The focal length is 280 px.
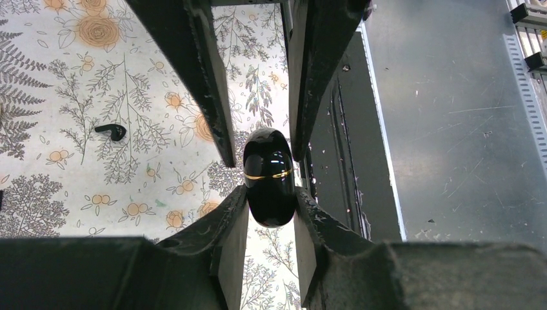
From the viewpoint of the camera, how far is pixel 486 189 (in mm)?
448

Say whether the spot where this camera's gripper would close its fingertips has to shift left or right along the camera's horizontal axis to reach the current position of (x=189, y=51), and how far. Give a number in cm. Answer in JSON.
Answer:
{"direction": "left", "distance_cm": 2.6}

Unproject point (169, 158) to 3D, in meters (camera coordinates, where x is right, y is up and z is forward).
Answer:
(-0.120, -0.001, 0.316)

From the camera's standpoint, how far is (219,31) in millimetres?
371

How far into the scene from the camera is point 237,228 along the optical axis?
10.1 centimetres

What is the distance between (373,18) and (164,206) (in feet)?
1.42

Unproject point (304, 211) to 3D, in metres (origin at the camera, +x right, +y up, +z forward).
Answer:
(0.011, -0.020, 0.105)

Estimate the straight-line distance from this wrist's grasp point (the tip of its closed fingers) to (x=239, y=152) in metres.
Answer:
0.20

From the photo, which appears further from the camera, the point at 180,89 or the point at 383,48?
the point at 383,48

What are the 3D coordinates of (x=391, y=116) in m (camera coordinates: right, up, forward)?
(0.177, 0.063, 0.421)

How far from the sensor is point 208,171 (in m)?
0.33

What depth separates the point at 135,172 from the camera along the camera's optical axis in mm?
302

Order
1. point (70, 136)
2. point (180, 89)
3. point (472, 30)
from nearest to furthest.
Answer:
point (70, 136) < point (180, 89) < point (472, 30)

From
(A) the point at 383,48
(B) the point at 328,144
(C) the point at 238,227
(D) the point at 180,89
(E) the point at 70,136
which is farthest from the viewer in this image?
(A) the point at 383,48

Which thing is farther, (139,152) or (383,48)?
(383,48)

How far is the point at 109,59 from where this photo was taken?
1.051 feet

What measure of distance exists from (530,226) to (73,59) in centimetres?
70.9

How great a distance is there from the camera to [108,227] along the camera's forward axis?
0.28 m

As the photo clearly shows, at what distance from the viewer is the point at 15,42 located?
295mm

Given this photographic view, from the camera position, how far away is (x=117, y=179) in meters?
0.29

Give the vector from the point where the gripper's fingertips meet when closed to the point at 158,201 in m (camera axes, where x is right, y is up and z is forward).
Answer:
(-0.125, -0.029, 0.153)

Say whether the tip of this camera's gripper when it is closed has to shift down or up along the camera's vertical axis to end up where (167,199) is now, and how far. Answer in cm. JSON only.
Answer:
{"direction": "down", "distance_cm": 2.8}

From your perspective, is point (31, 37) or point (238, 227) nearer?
point (238, 227)

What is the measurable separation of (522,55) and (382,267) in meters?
0.75

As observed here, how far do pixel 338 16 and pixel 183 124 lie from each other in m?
0.27

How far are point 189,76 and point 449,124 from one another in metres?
0.48

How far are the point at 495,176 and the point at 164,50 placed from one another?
55.3cm
